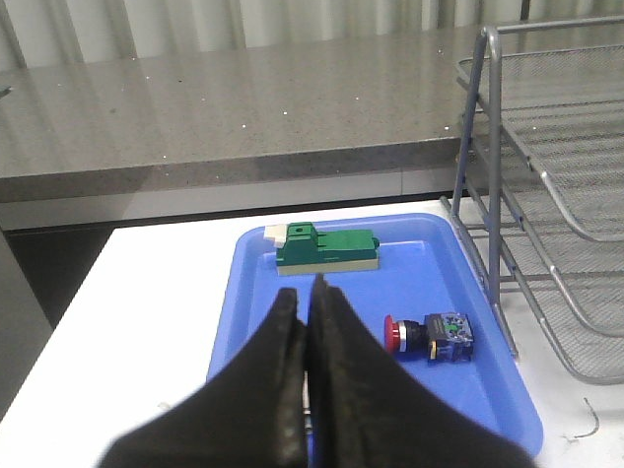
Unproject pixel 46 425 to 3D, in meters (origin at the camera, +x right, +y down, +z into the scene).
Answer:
(-0.235, 0.169, 0.439)

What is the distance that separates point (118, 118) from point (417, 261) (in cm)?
57.0

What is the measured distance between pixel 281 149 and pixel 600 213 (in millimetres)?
403

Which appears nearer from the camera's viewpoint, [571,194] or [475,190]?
[571,194]

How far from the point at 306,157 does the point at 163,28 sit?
75.8 cm

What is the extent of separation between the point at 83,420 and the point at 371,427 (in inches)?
17.85

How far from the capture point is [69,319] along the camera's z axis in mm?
553

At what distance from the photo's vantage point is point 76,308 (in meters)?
0.57

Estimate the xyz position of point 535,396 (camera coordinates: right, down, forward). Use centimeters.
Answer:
(18.7, 13.6, 41.5)

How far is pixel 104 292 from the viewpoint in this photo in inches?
23.12

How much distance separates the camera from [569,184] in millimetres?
391

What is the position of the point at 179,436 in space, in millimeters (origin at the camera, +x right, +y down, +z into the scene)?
(-16, 25, 60)

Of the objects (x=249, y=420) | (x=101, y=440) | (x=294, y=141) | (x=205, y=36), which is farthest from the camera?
(x=205, y=36)

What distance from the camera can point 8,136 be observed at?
2.627 feet

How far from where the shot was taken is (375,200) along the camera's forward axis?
2.274ft

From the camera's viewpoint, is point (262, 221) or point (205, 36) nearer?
point (262, 221)

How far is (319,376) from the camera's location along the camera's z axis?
0.311 ft

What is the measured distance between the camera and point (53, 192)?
68.1cm

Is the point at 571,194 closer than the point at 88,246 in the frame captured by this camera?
Yes

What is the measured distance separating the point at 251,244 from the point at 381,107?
1.035 ft

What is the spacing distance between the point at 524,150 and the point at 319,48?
0.83m

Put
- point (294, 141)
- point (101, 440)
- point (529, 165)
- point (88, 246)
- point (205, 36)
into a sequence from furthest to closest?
point (205, 36) > point (88, 246) > point (294, 141) > point (101, 440) > point (529, 165)

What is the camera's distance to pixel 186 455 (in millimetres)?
55
